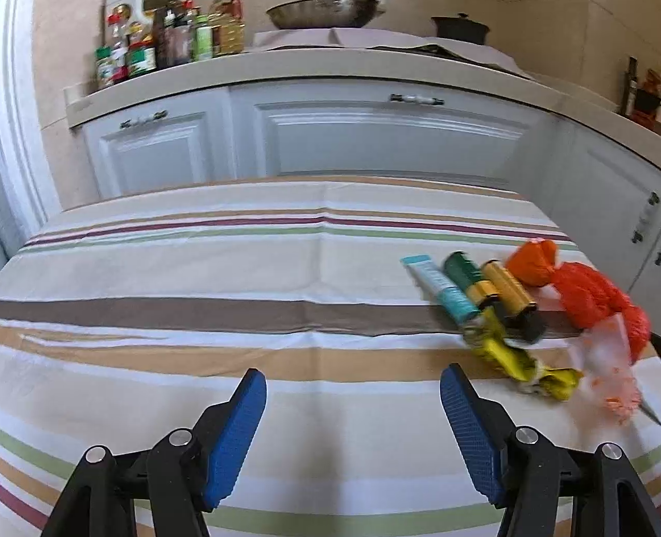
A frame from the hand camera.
From the camera's viewpoint, the closer of the striped counter near (152, 277) and pixel (485, 307) is pixel (485, 307).
The range from the camera to the teal tube near (439, 282) is 0.22 m.
The estimated depth of pixel (220, 200) from the camera is 0.35 m.
Between pixel (256, 230) and the striped counter near (152, 277), the distance is 0.11 m.
Relative to the camera, pixel (509, 94) sits at a depth of 0.57 m.
Out of pixel (185, 206) and pixel (505, 454), the one further from the camera is pixel (185, 206).
distance from the teal tube near (439, 282) to pixel (485, 307) is roughly 0.04 m
Seen from the camera, pixel (256, 230) lies at a depth of 0.30 m.
